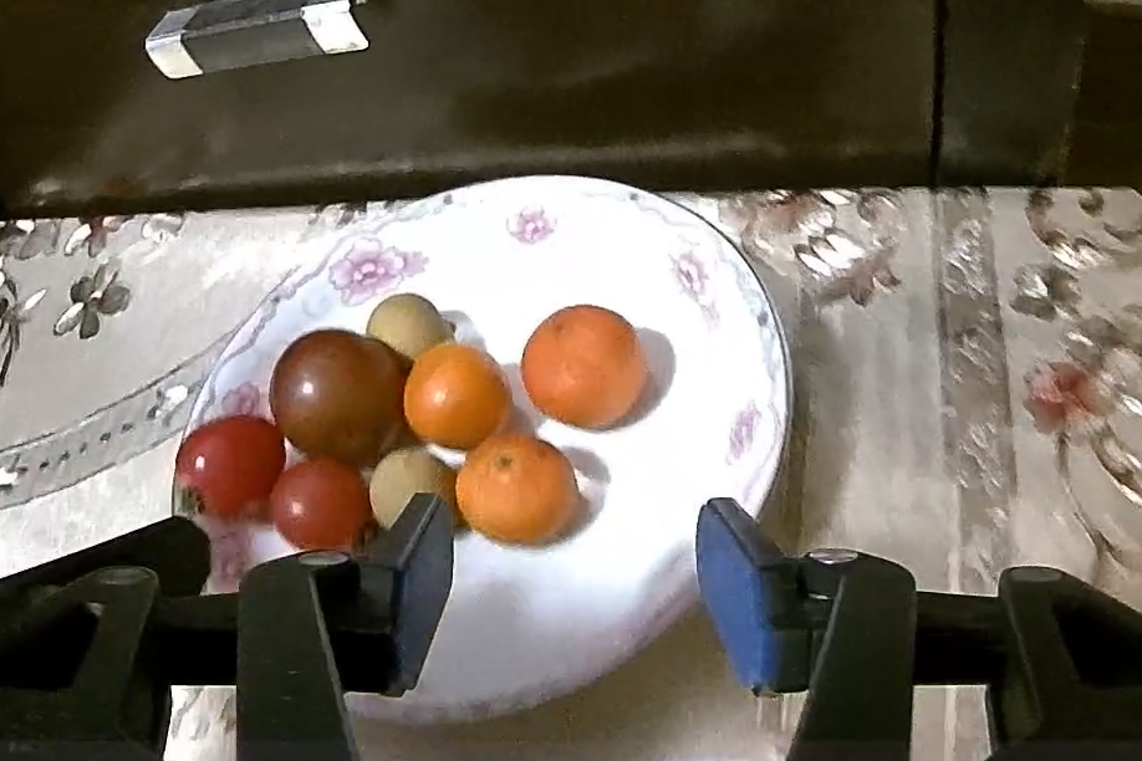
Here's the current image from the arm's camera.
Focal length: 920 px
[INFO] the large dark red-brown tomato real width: 4.1 centimetres
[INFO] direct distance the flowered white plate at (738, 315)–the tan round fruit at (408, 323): 10.0 centimetres
